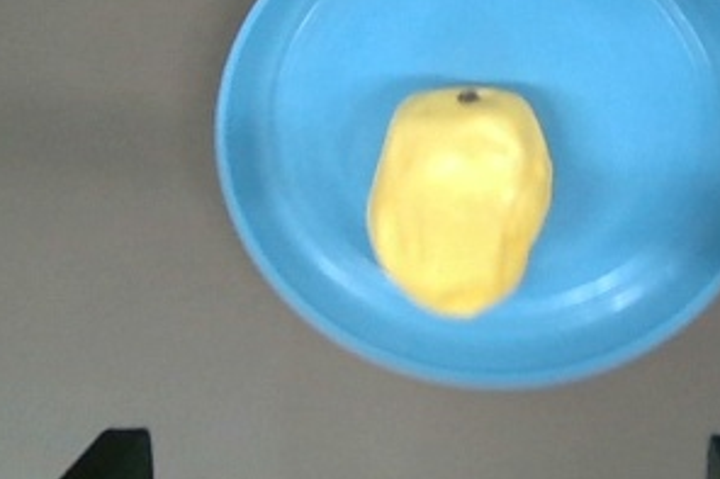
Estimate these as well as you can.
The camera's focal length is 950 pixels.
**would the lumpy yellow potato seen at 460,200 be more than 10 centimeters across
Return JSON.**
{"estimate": false}

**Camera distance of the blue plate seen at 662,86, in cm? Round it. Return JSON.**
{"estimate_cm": 34}

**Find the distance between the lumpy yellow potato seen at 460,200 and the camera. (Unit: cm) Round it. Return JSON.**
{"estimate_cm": 31}

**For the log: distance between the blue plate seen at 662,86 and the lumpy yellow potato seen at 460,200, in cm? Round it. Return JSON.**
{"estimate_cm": 9}

